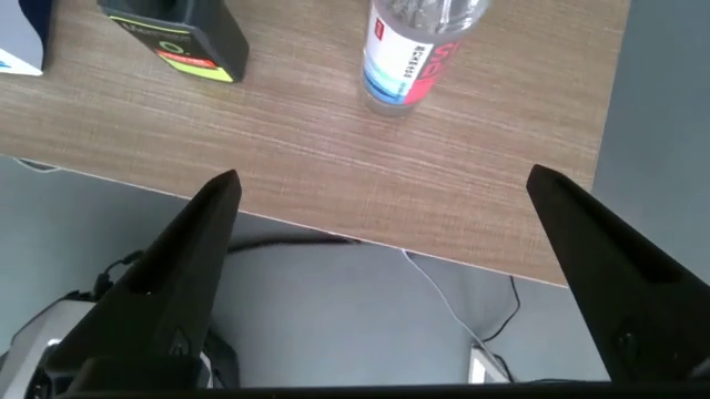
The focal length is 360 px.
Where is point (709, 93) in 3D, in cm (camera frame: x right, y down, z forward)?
(106.8, -31.1, 108.1)

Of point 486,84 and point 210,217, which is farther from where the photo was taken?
point 486,84

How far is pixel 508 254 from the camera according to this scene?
323 mm

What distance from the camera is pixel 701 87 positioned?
3.546 feet

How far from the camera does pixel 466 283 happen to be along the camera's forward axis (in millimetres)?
1086

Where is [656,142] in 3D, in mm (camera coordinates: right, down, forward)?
(915, -166, 1086)

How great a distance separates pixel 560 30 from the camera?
0.329 m

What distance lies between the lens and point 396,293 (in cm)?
108.4

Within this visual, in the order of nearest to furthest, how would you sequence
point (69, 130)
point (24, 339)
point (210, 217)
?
1. point (210, 217)
2. point (69, 130)
3. point (24, 339)

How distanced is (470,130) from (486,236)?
0.096 m

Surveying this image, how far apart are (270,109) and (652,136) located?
1.247m

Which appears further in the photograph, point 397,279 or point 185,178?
point 397,279

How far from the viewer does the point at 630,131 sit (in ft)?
3.564

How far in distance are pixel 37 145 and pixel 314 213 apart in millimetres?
248

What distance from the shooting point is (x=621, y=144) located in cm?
108.7

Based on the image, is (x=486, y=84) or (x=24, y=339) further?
(x=24, y=339)

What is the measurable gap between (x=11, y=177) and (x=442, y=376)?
4.576 ft

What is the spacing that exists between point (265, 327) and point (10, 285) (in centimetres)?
75.0

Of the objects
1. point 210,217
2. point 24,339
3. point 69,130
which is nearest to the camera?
point 210,217

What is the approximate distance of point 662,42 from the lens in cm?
107.9

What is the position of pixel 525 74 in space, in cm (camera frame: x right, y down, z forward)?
(15.5, -11.1, 32.7)

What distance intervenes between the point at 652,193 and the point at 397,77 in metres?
1.240

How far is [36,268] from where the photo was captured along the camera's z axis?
104.6cm
